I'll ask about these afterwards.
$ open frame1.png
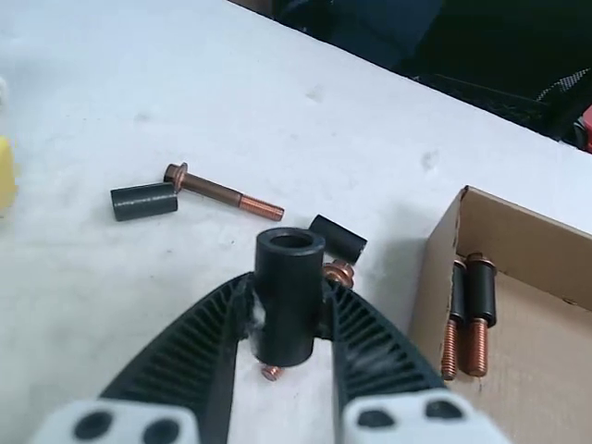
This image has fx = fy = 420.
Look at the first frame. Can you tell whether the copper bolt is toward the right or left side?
Left
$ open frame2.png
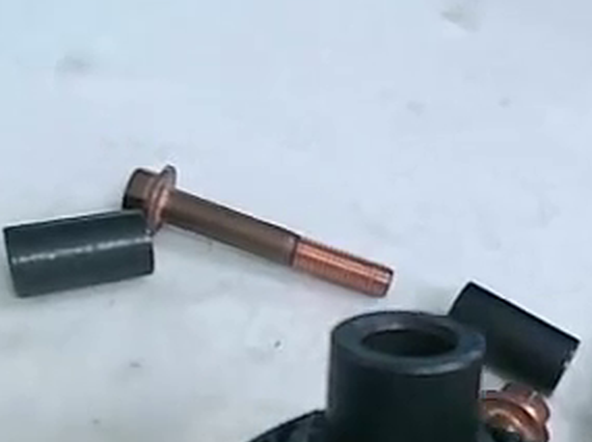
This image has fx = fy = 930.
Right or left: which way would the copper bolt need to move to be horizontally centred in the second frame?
Right
